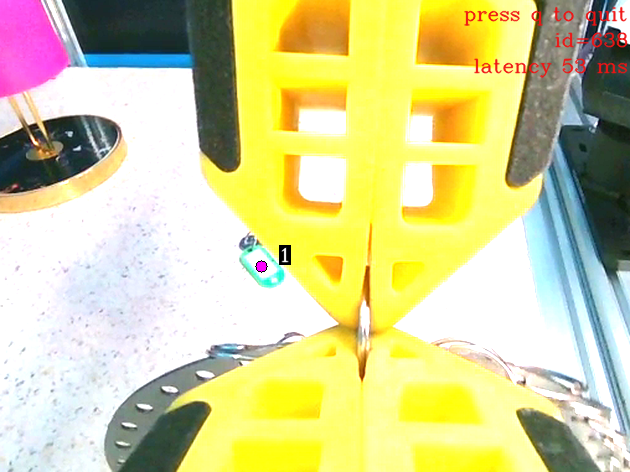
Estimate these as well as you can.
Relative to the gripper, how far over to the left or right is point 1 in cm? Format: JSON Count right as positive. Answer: {"right_cm": -8.1}
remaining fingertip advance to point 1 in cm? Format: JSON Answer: {"answer_cm": 24.2}
